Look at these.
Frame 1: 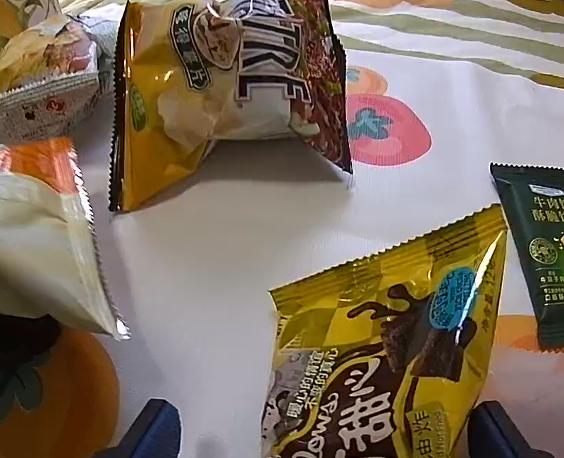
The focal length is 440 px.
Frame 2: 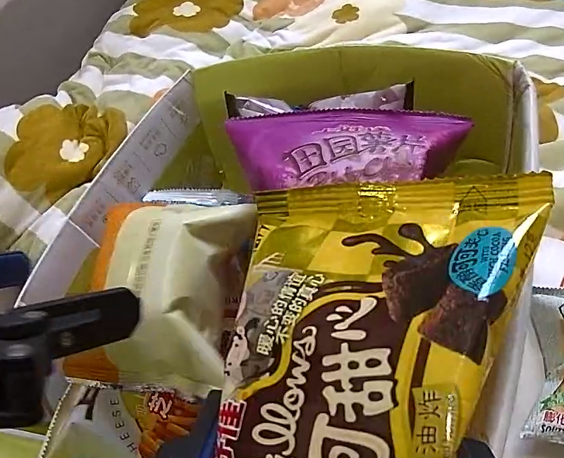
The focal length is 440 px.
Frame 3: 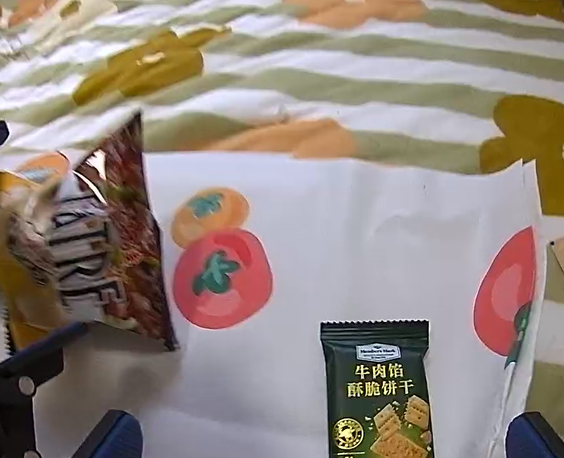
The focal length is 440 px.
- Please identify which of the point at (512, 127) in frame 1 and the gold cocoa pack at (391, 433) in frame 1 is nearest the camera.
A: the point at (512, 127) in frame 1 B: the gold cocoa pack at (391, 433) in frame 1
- B: the gold cocoa pack at (391, 433) in frame 1
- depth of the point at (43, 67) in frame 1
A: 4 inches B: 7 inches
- B: 7 inches
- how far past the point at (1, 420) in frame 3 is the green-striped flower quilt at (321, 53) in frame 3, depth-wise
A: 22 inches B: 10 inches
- A: 22 inches
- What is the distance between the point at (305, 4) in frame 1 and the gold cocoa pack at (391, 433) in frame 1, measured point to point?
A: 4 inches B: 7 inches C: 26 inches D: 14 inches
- B: 7 inches
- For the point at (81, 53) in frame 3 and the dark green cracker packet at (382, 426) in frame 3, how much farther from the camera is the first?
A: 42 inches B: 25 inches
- B: 25 inches
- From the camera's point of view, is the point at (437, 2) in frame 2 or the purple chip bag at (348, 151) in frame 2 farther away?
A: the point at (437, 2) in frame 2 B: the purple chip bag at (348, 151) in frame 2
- A: the point at (437, 2) in frame 2
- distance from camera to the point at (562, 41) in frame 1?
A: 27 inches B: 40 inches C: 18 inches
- A: 27 inches
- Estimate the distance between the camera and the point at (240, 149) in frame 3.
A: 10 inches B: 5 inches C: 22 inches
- C: 22 inches
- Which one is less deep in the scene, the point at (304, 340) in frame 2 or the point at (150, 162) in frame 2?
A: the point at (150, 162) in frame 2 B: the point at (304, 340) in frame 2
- B: the point at (304, 340) in frame 2
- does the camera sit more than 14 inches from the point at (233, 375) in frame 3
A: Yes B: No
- B: No
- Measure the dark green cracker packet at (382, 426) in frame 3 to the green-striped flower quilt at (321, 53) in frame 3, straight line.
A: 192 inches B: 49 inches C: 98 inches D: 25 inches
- D: 25 inches
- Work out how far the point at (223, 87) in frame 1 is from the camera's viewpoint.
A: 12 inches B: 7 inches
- B: 7 inches
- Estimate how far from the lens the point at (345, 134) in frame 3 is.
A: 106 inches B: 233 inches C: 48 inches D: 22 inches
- D: 22 inches
